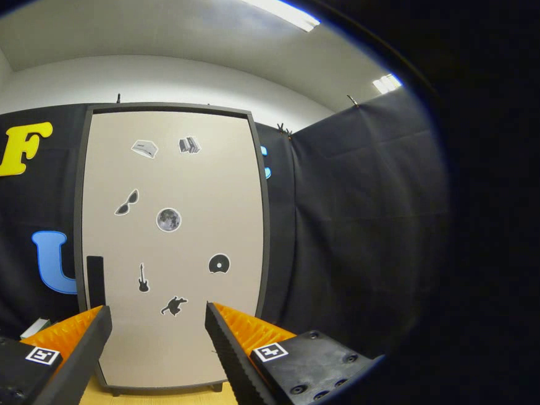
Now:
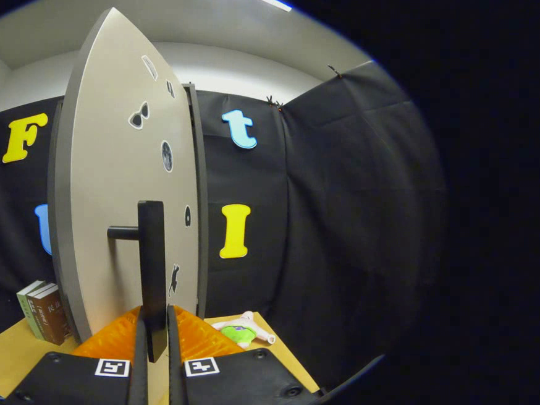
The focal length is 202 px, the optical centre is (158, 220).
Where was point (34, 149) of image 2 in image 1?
[34, 164]
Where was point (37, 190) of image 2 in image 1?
[34, 212]
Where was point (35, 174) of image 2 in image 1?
[32, 193]
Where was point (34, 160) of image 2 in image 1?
[33, 177]
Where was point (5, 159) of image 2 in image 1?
out of view
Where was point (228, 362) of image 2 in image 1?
on the gripper
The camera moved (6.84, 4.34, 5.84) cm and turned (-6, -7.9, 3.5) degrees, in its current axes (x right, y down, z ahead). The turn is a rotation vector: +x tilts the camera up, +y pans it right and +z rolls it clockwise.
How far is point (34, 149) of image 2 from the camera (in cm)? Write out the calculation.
Same point in image 1: (34, 164)
Lens distortion: too large to triangulate
Estimated depth ≈ 73.6 cm
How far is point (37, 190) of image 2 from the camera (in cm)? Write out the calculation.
Same point in image 1: (34, 212)
Lens distortion: too large to triangulate
Estimated depth ≈ 74.6 cm
